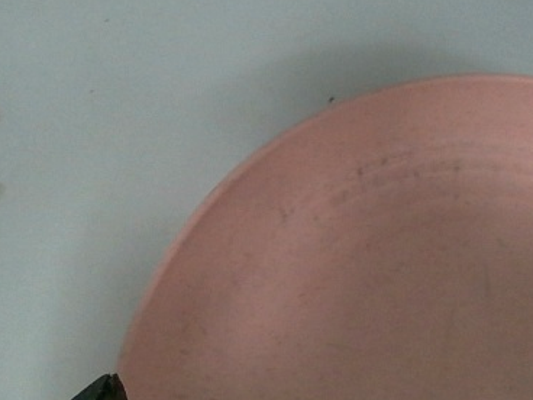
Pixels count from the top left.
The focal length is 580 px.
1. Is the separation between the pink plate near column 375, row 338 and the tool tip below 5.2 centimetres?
no
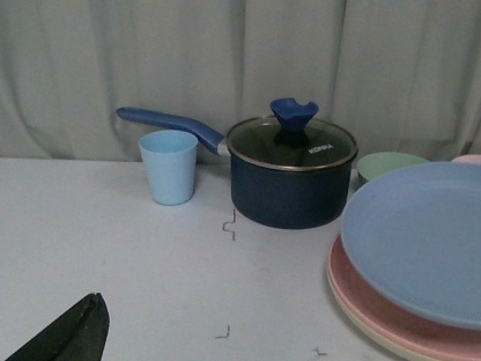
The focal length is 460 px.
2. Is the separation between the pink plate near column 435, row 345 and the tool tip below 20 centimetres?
no
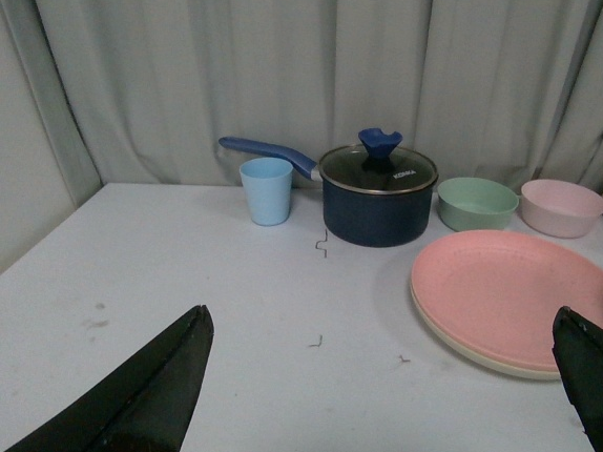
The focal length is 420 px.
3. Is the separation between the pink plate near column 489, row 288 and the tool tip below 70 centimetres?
yes
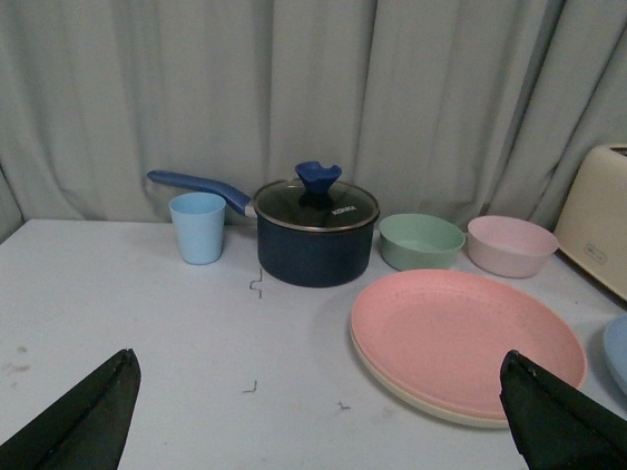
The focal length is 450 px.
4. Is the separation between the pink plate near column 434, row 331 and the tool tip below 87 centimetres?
yes
